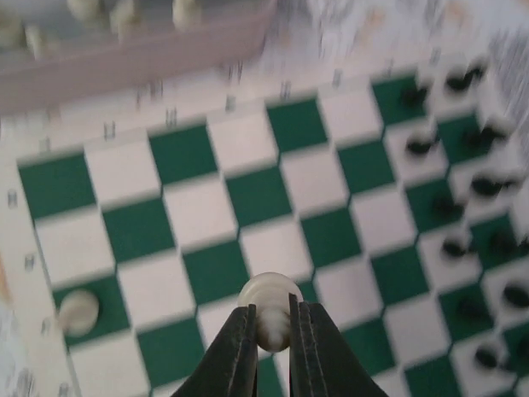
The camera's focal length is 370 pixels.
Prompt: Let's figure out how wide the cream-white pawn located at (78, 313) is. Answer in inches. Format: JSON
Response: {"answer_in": 0.8}

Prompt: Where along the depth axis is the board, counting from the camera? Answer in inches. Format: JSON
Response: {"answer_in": 9.0}

